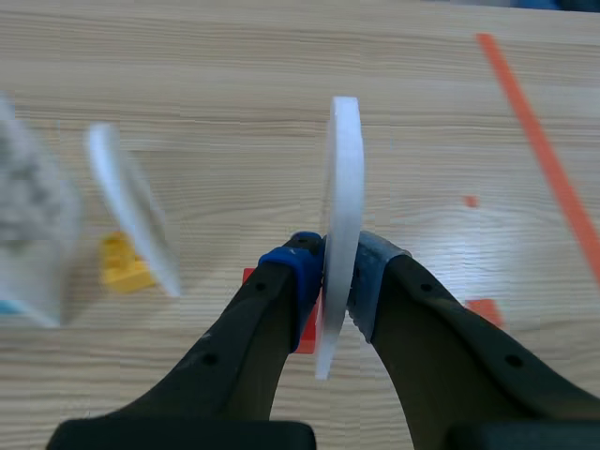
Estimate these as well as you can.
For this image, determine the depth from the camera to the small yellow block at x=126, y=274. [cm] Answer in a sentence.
From the viewpoint of this photo, the small yellow block at x=126, y=274 is 21.2 centimeters away.
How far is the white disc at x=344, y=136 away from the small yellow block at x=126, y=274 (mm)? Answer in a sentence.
Taking depth into account, the white disc at x=344, y=136 and the small yellow block at x=126, y=274 are 164 millimeters apart.
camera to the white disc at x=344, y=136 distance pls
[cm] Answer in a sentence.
The z-distance from the camera to the white disc at x=344, y=136 is 10.7 centimeters.
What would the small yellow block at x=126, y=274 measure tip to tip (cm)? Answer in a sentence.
Based on the photo, the length of the small yellow block at x=126, y=274 is estimated at 3.5 centimeters.
